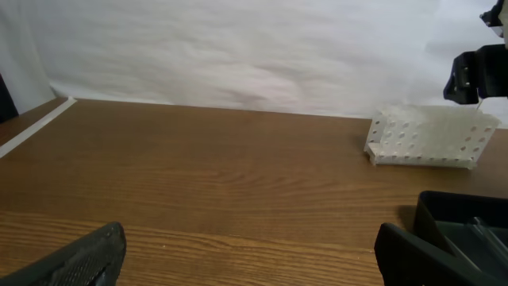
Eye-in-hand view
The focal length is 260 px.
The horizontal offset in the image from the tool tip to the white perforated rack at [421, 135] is 27 centimeters right.
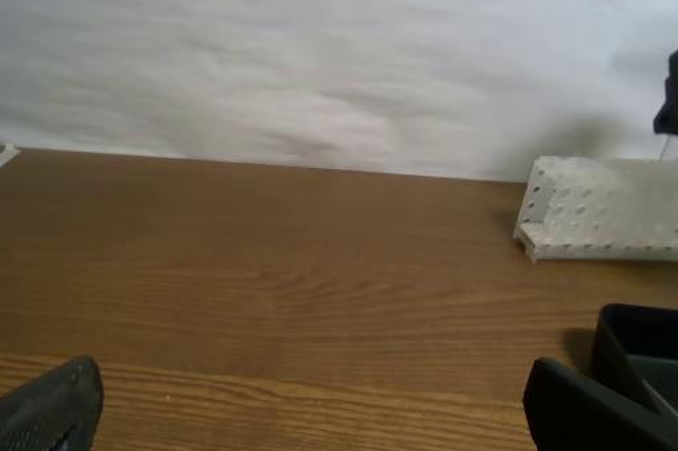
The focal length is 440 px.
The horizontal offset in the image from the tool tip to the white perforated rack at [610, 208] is 27 centimeters right.
